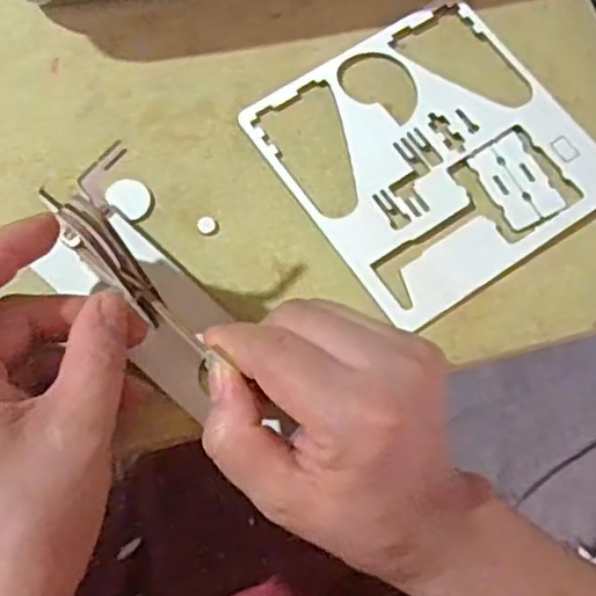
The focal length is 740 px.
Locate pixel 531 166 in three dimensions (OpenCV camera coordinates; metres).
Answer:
(0.117, -0.067, 0.381)

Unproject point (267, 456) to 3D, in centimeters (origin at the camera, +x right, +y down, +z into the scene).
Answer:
(-1.2, 5.9, 27.3)

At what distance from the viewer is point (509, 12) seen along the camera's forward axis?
0.416m

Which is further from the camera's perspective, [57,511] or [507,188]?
[507,188]

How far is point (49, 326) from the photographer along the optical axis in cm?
28.9

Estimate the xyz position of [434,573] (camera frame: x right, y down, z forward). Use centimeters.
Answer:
(5.1, 10.4, 28.3)

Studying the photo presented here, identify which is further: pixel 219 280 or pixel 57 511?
pixel 219 280

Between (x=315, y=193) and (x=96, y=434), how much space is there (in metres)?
0.168

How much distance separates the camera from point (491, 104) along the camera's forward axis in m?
0.390

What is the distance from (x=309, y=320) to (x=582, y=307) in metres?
0.150

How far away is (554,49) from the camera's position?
16.01 inches

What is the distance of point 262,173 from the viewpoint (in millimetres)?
368

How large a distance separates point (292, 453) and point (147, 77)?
21.8 cm

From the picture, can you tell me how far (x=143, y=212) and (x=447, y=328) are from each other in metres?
0.155

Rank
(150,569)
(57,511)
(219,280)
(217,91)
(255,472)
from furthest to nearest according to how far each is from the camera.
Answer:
(150,569) > (217,91) > (219,280) > (255,472) > (57,511)

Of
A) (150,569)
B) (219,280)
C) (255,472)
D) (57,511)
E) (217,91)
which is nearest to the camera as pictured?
(57,511)

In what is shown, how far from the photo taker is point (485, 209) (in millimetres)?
373

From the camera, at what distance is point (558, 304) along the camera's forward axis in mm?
359

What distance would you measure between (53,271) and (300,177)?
128 millimetres

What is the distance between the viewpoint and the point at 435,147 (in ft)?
1.244

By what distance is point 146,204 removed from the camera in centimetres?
35.6

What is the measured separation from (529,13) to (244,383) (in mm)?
278

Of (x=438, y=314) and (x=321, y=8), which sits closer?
(x=438, y=314)
